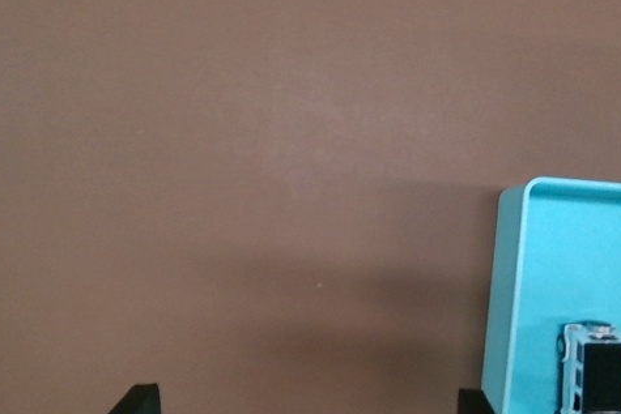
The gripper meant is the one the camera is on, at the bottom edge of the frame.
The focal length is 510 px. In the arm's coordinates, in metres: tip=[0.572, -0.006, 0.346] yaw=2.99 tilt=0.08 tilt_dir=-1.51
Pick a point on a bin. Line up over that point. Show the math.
Bin: at (509, 295)
Spot straight below the gripper: (339, 264)
Error right in the picture: about 0.147 m
Error up in the picture: about -0.017 m
Picture right, in the arm's axes = (cos(yaw), sin(yaw)) = (cos(2.99), sin(2.99)) = (-0.989, 0.151)
Picture up, in the arm's axes = (-sin(yaw), cos(yaw)) = (-0.151, -0.989)
Move = error right * picture right + error up * picture up = 0.147 * (-0.989, 0.151) + (-0.017) * (-0.151, -0.989) = (-0.143, 0.039) m
Goal = tip + move = (0.572, -0.006) + (-0.143, 0.039) = (0.429, 0.033) m
Length of the move = sqrt((-0.143)^2 + 0.039^2) = 0.148 m
Lined up before moving (within 0.02 m)? 0.148 >= 0.02, so no
